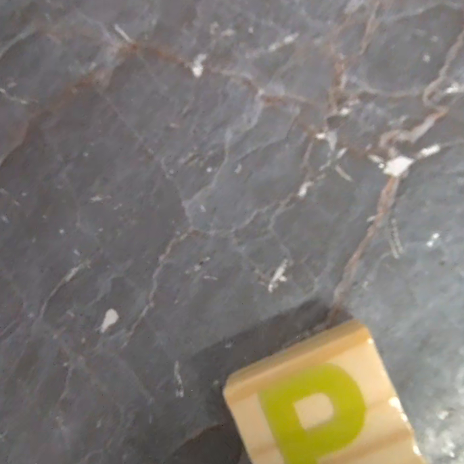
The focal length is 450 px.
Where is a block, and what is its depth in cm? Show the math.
Pixel: (327, 434)
Edges: (252, 461), (398, 400)
Apparent span = sqrt((398 - 252)**2 + (461 - 400)**2) = 158 px
True span ~ 3.0 cm
Distance from the camera = focal length * true span / apparent span = 450 * 3.0 / 158 = 8.5 cm
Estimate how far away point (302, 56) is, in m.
0.098
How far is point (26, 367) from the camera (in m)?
0.109
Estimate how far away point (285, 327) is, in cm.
9.9
